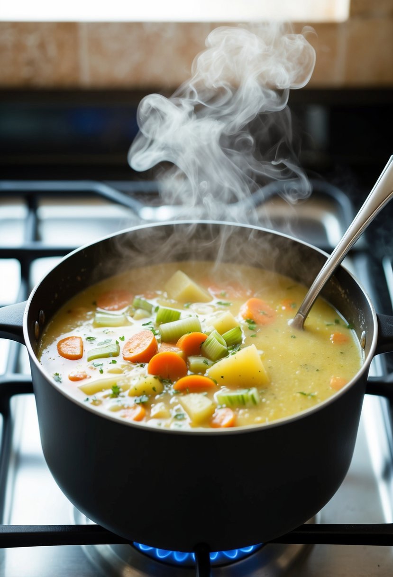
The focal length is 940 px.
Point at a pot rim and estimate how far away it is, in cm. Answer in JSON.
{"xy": [196, 430], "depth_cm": 53.4}
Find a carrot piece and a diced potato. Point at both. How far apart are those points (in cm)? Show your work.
Carrot piece: at (194, 383), depth ≈ 67.7 cm
Diced potato: at (240, 369), depth ≈ 68.4 cm
Difference across the image ≈ 3.5 cm
Depth difference = 68.4 − 67.7 = 0.7 cm
Straight-line distance = √(difference across the image² + depth difference²) = √(3.5² + 0.7²) = 3.6 cm
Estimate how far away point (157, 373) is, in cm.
69.0
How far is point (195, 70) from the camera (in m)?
1.020
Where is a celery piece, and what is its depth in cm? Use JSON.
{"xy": [238, 397], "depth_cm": 66.0}
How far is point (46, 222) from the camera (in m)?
0.971
